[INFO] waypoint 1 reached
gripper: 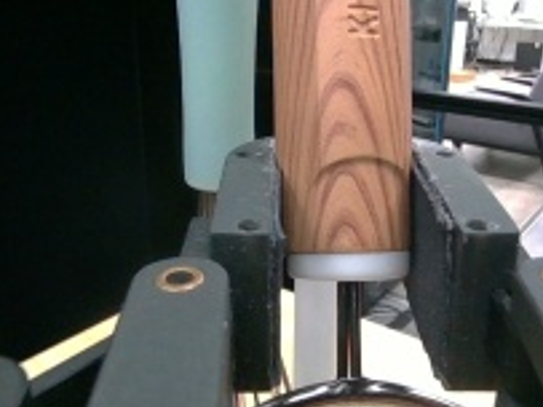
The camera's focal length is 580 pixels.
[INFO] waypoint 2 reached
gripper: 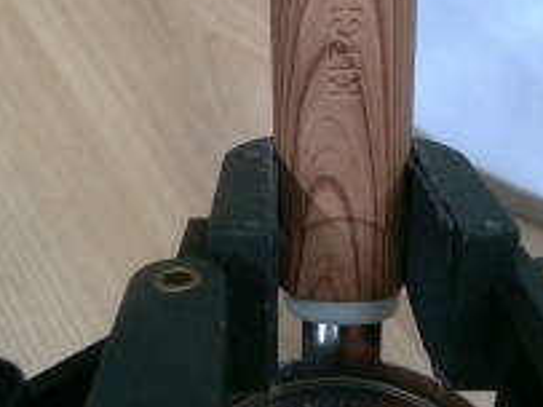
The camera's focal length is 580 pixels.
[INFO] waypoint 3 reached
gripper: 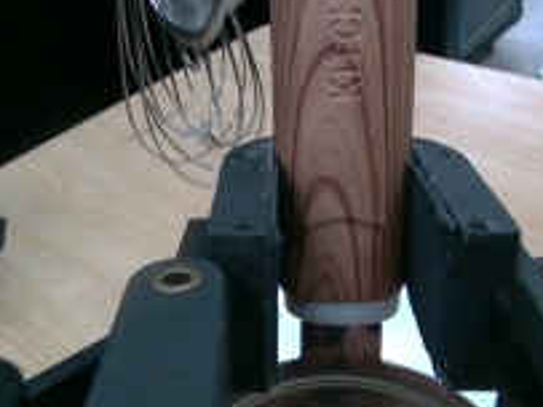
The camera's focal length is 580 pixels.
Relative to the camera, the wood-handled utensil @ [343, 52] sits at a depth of 0.1 meters.
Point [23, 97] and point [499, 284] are 1.3 meters apart.
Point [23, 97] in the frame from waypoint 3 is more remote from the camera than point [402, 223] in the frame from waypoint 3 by 1.1 meters.
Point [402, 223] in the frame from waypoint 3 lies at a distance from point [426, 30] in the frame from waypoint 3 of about 1.6 meters.
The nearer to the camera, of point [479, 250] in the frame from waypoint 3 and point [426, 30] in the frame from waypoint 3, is point [479, 250] in the frame from waypoint 3.
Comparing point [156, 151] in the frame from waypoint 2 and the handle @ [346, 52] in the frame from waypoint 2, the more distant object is point [156, 151] in the frame from waypoint 2.
